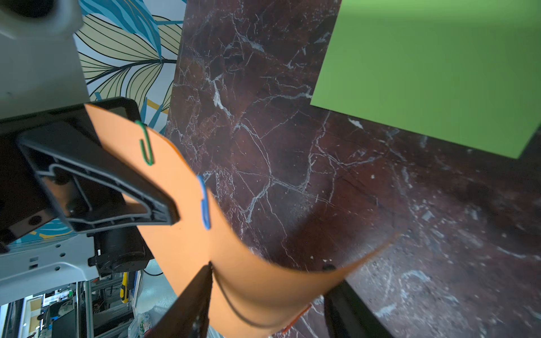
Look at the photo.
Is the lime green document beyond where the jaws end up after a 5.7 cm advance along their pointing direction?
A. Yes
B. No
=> A. Yes
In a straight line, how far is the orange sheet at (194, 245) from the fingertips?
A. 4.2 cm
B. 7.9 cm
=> A. 4.2 cm
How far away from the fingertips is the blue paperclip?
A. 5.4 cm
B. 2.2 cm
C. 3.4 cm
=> A. 5.4 cm
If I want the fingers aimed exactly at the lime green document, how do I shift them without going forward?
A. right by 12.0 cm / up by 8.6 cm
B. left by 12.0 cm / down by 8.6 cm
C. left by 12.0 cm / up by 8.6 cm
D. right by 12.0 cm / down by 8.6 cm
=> A. right by 12.0 cm / up by 8.6 cm
